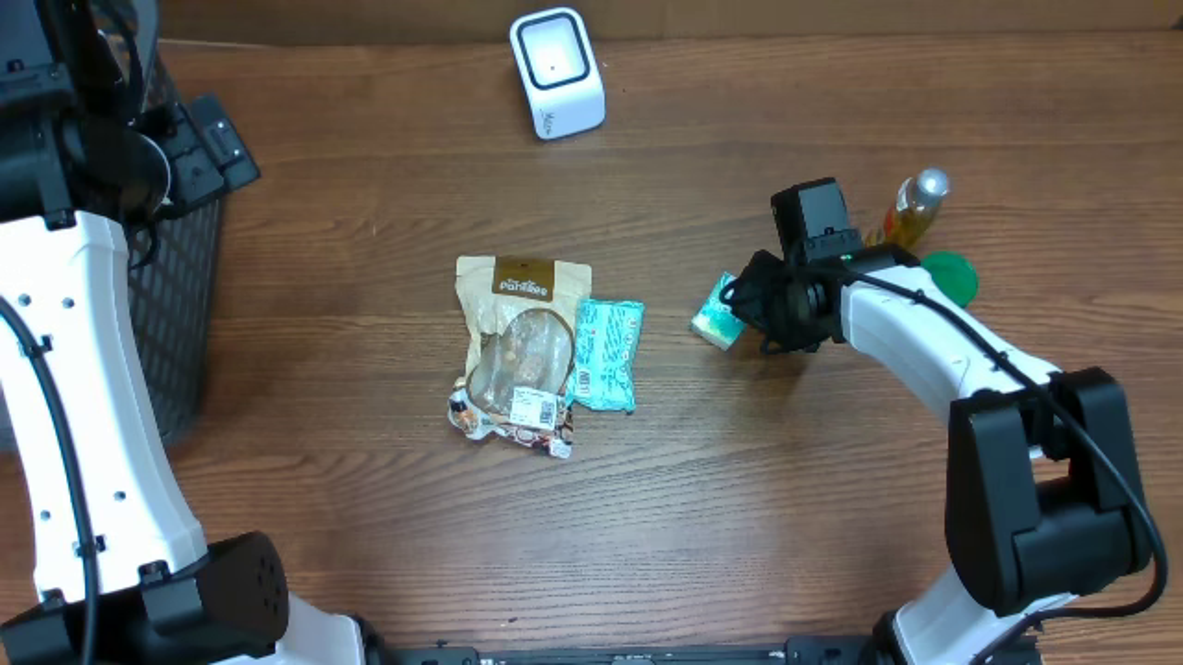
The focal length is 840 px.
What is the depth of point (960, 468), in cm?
48.2
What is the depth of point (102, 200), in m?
0.419
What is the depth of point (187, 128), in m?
0.568
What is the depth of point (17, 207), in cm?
38.7
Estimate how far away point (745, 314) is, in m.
0.827
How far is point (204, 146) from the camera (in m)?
0.571
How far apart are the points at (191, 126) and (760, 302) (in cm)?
52.0
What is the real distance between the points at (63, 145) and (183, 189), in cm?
18.1
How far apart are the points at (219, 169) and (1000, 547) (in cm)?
54.1
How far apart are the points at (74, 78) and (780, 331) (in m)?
0.616
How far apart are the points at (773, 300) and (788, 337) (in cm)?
5.3
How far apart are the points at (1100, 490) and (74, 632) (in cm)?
54.3
